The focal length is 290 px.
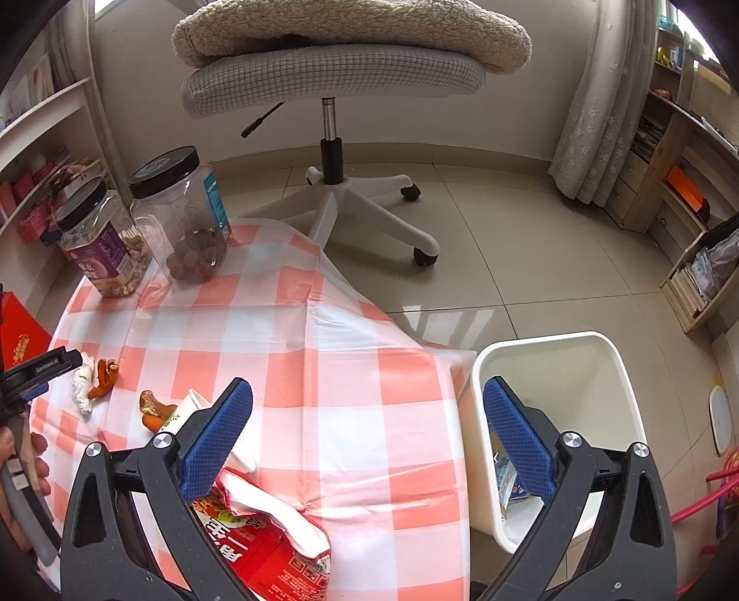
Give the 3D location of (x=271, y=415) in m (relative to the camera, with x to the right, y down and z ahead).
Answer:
(-0.088, 0.101, 0.230)

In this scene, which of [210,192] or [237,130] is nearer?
[210,192]

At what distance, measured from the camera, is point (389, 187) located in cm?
80.8

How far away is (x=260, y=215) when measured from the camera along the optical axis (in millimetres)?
709

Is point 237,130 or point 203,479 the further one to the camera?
point 237,130

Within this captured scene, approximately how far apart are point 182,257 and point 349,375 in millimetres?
258

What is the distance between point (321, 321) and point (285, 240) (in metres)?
0.160

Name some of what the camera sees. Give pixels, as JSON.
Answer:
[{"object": "red wrapper", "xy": [268, 550]}, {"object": "white bin", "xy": [619, 370]}]

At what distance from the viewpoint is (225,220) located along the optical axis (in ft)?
1.130

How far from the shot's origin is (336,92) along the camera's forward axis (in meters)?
0.290

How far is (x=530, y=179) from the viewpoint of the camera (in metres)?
1.087

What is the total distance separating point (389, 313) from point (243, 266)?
355 millimetres

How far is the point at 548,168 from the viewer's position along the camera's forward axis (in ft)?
3.563

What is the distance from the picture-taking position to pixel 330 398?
0.786 ft

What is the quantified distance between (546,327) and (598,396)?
0.357 meters

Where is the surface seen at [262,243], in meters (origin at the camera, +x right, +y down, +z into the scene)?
(-0.149, -0.082, 0.371)

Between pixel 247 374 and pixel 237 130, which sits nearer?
pixel 247 374

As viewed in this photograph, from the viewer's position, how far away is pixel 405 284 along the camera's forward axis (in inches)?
26.55
